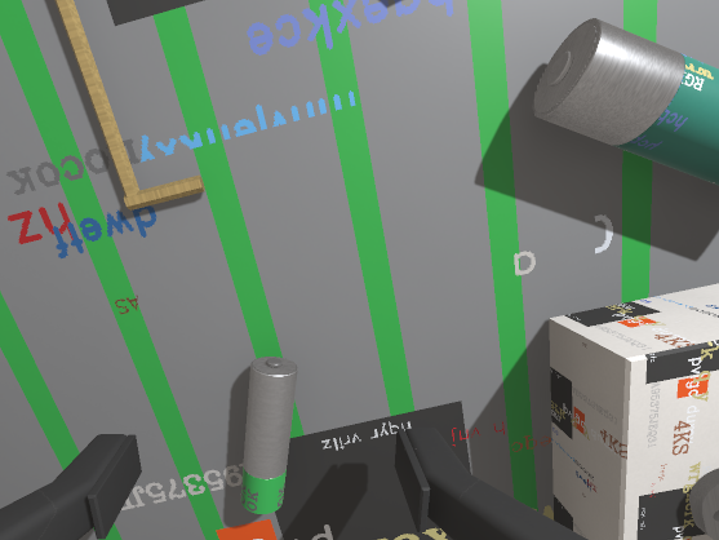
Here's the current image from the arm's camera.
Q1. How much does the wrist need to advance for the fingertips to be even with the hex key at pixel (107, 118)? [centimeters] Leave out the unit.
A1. 1.7

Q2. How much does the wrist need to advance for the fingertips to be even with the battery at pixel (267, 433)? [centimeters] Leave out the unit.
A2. 0.7

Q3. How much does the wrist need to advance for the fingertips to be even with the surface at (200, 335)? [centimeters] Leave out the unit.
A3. 2.1

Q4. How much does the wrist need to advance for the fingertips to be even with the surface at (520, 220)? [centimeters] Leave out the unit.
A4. 2.2

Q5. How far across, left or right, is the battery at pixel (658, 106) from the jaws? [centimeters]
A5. right 9.0

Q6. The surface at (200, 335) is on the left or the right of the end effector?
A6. left

